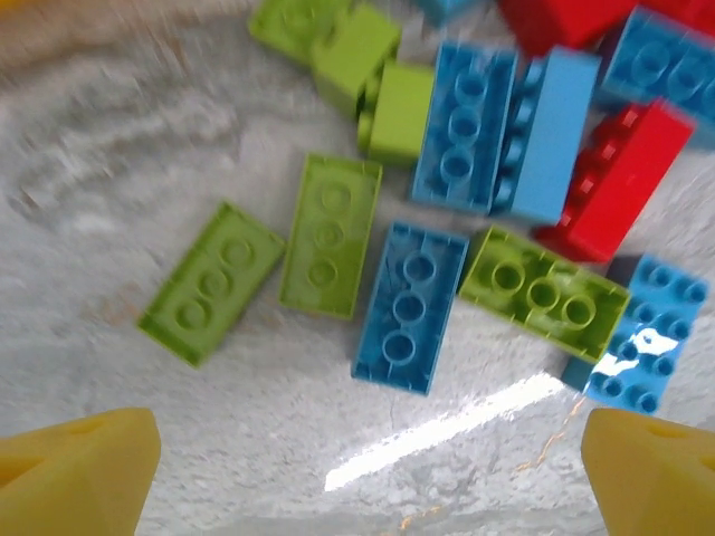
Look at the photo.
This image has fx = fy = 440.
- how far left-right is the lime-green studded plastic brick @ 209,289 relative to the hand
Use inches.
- left by 2.6 inches
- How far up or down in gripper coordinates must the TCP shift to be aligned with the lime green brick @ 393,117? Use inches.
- up by 2.1 inches
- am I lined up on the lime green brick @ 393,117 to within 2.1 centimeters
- nope
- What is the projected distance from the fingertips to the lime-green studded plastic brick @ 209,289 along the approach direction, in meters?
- about 0.090 meters
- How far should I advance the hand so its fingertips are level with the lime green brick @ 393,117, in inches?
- about 4.0 inches
